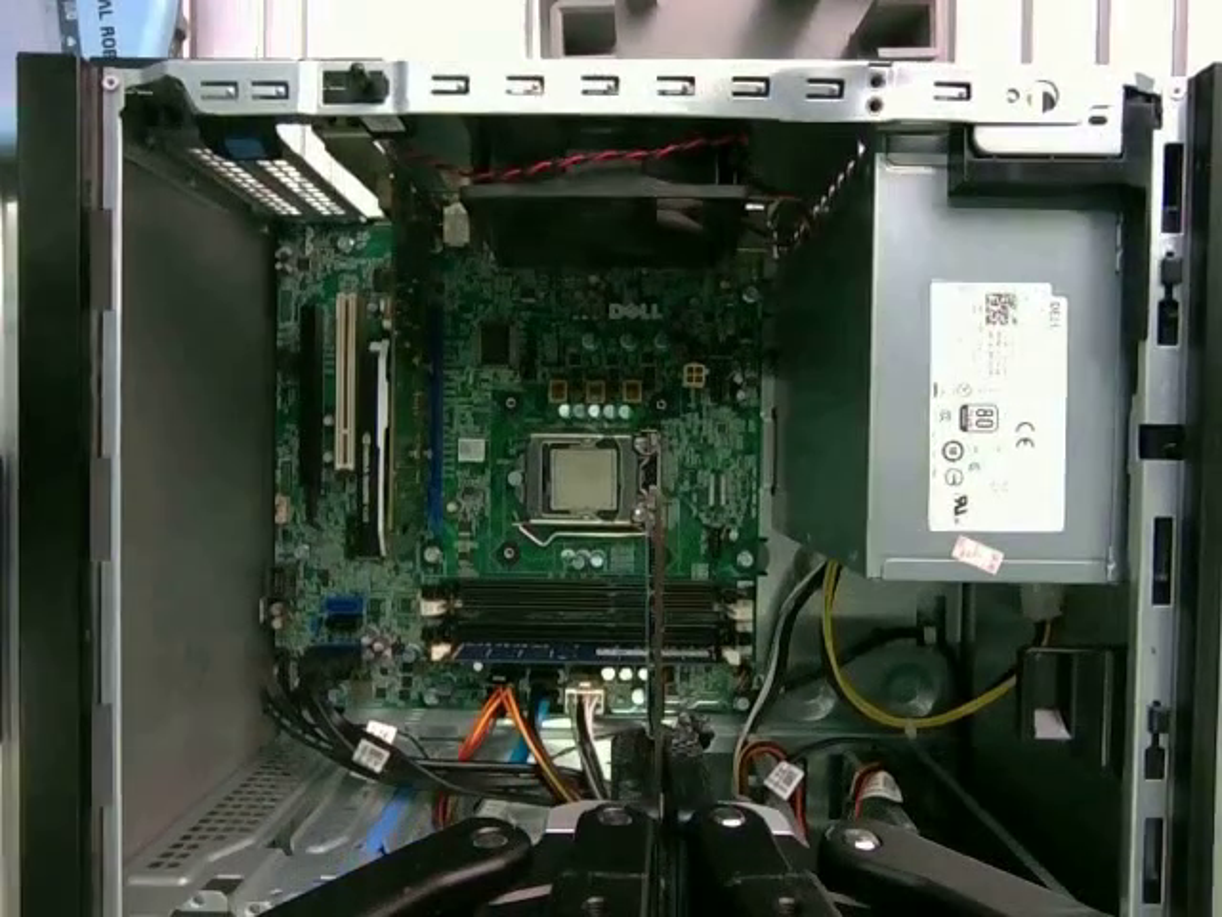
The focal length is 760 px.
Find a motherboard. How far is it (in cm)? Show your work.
Pixel: (485, 421)
Endpoints: (277, 461), (758, 475)
Size in pixels = sqrt((758 - 277)^2 + (475 - 461)^2) = 481 px
True size: about 24.1 cm
Depth = focal length * true size / size in pixels = 760 * 24.1 / 481 = 38.1 cm
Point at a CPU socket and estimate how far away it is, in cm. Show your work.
Pixel: (583, 478)
Endpoints: (528, 478), (638, 481)
Size in pixels = sqrt((638 - 528)^2 + (481 - 478)^2) = 110 px
True size: about 5.5 cm
Depth = focal length * true size / size in pixels = 760 * 5.5 / 110 = 38.0 cm
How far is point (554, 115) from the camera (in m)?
0.222
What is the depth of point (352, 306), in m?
0.363
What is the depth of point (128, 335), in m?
0.268
